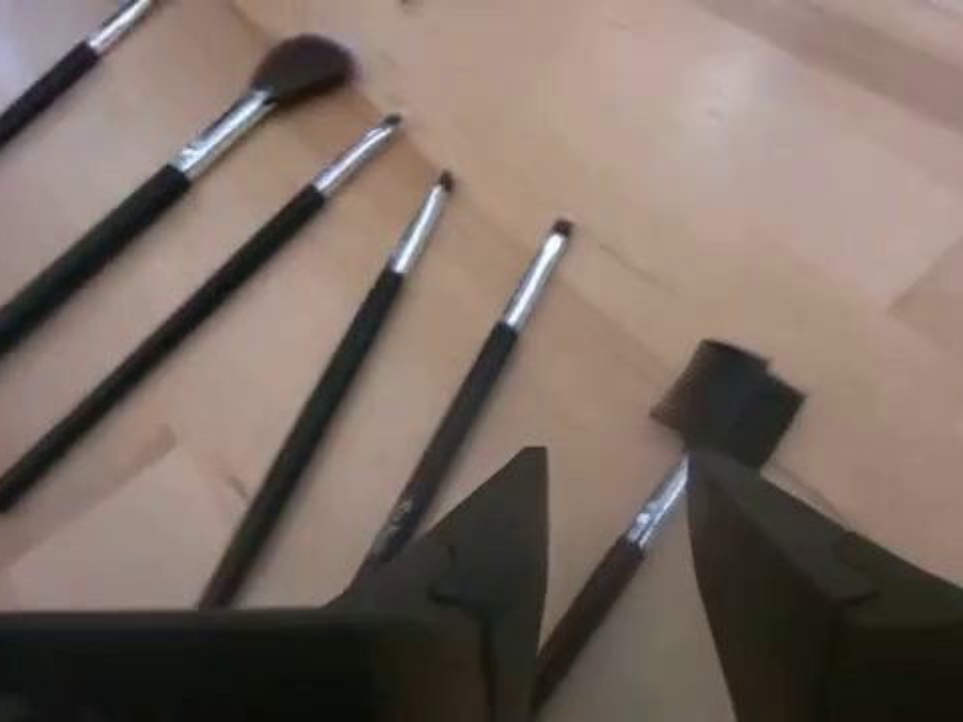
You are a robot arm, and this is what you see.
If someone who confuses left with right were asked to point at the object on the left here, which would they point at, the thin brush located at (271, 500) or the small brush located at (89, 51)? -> the thin brush
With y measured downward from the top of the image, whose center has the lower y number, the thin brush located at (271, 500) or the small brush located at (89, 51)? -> the small brush
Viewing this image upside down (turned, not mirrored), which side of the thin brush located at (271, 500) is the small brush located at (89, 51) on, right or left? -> right
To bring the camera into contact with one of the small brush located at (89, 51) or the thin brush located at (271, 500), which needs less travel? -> the thin brush
